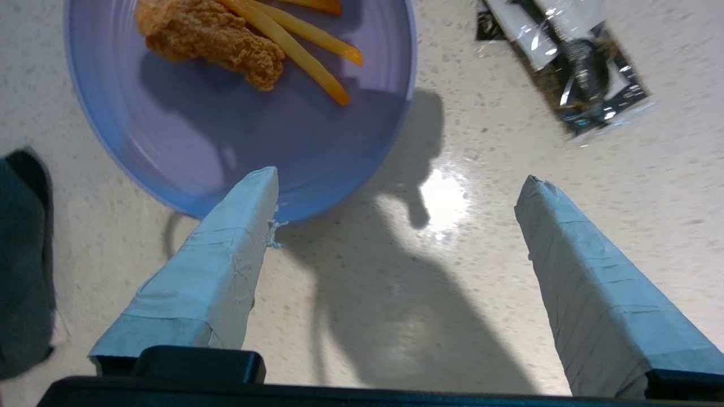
Give the depth of the spot at pixel (130, 160) relative to the camera. (Unit: cm) Leave out the unit. -> 22.1
Is the shiny wrapped packet at (571, 62) less than 9.9 cm away from where the picture was taken? Reply YES or NO. -> NO.
Given the spot at pixel (126, 217) and the spot at pixel (281, 48), return the one farther from the camera. -> spot at pixel (126, 217)
What depth does the camera see the plate at (238, 130) at in cm? Leave out the unit. -> 23.2
Please tell me the depth of the spot at pixel (472, 124) as seen from the camera. (Unit: cm) Leave out the unit. -> 22.9
Say which is more distant from the camera: the spot at pixel (473, 249) or the spot at pixel (146, 331). -> spot at pixel (473, 249)
